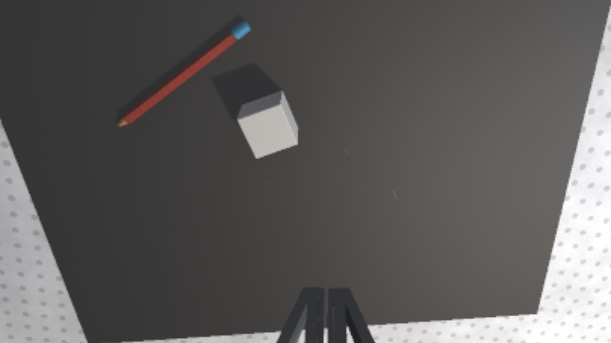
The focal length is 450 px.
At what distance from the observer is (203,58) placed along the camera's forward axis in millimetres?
303

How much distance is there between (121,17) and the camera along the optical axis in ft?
0.979

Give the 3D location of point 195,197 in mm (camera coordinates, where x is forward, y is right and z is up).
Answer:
(360, -86, -20)

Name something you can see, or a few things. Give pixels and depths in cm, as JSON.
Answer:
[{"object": "cube", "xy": [268, 124], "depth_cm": 29.9}, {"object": "pencil", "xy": [186, 73], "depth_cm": 30.8}]

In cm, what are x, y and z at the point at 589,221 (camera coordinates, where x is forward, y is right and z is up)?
(37.5, 25.0, -4.4)

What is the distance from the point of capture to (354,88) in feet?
1.046

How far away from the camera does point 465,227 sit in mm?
374

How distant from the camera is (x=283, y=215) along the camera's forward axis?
0.368 m

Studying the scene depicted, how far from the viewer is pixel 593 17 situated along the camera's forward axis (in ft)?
0.966

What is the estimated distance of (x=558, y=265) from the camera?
15.61 inches

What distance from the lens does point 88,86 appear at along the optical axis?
0.320 metres
